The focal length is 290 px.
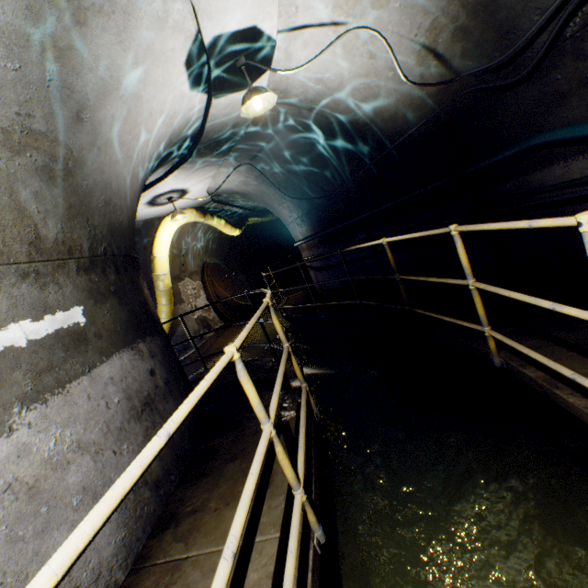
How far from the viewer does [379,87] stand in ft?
12.8

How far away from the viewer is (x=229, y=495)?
236 cm

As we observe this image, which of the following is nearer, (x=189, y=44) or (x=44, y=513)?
(x=44, y=513)

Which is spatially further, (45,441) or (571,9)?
(571,9)

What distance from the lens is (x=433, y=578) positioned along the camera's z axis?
2.15 meters

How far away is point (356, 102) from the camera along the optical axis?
4.30 metres

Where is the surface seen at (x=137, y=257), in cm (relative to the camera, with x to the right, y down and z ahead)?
(-192, -45, 361)

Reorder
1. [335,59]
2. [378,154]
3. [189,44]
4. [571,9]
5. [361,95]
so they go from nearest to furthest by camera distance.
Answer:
[571,9] < [189,44] < [335,59] < [361,95] < [378,154]

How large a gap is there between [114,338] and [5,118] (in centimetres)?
174

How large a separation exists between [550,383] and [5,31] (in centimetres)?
414

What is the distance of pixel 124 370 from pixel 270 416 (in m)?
1.67

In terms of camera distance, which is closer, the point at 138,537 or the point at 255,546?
the point at 255,546

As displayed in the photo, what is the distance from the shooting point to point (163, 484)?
2625mm

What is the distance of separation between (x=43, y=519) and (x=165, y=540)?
2.82 feet

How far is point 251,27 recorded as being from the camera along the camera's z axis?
9.55 feet

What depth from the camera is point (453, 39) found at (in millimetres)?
2873

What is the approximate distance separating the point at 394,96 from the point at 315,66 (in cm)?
111

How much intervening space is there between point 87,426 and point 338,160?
5482 millimetres

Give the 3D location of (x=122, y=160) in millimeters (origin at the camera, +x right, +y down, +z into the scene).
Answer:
(-1768, -1379, 3033)

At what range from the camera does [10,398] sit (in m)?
1.76

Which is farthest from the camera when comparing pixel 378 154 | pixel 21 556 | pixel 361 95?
pixel 378 154

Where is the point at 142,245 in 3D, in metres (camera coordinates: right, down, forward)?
(-4.40, -1.40, 8.55)

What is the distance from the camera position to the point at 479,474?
2740 millimetres
